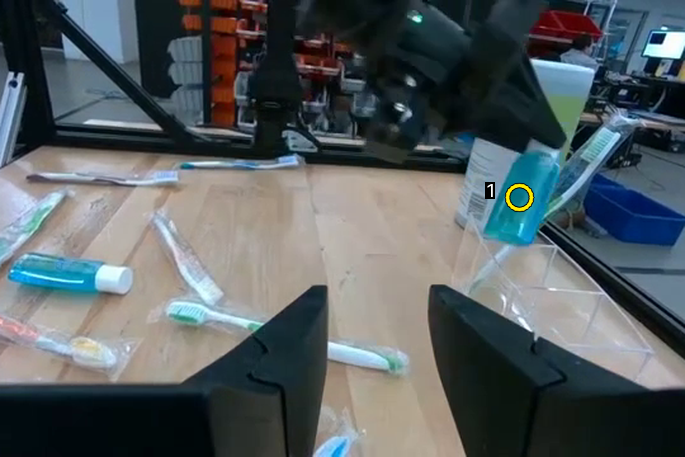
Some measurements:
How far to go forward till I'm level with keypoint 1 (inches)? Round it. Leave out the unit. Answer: 8
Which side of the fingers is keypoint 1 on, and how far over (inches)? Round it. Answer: right: 5
